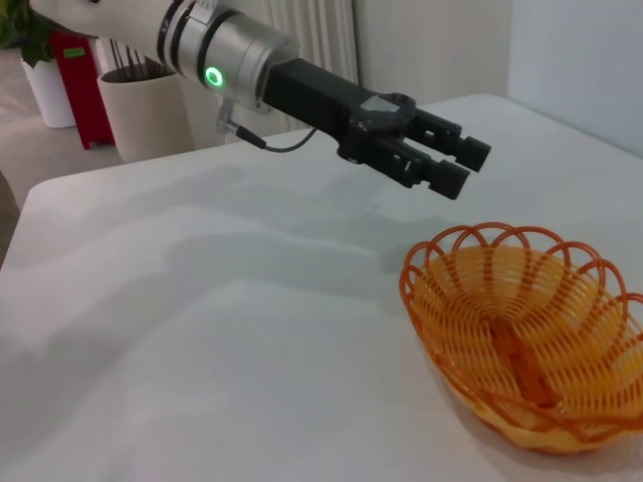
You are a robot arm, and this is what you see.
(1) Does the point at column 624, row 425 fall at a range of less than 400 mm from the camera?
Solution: yes
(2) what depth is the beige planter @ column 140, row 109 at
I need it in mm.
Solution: Looks like 2109 mm.
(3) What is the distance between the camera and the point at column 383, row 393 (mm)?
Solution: Looks like 354 mm.
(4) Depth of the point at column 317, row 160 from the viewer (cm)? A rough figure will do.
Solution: 69 cm, roughly.
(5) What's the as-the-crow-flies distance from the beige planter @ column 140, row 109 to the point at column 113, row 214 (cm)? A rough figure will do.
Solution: They're about 161 cm apart.
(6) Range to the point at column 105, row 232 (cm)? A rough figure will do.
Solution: It's about 59 cm away.
